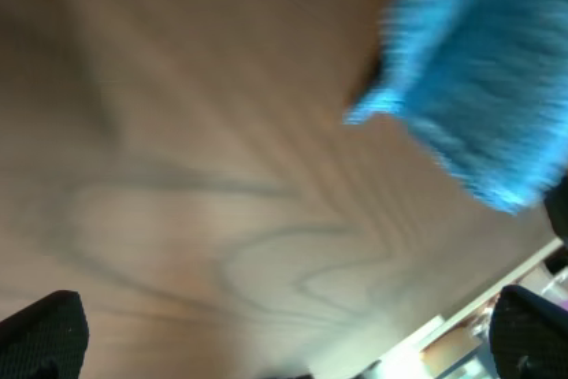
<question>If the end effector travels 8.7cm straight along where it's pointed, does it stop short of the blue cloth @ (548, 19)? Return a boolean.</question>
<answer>false</answer>
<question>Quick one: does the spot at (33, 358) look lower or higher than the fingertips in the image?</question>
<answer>lower</answer>
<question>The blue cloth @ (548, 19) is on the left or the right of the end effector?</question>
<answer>right</answer>
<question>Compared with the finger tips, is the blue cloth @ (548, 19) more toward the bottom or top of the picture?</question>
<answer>top</answer>
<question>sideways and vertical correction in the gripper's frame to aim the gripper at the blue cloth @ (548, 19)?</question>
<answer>7.0cm right and 5.3cm up</answer>
